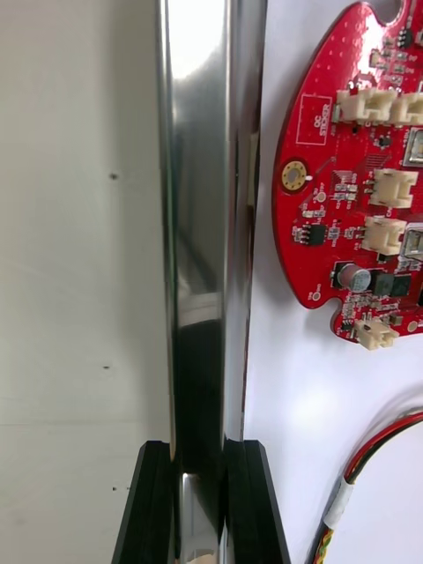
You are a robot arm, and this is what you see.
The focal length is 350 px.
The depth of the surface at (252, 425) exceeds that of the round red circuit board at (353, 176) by 1.4 in.
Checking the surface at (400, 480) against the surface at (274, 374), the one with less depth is the surface at (274, 374).
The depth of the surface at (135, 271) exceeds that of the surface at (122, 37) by 0.9 in.
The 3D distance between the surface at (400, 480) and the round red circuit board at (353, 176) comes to 5.6 in.
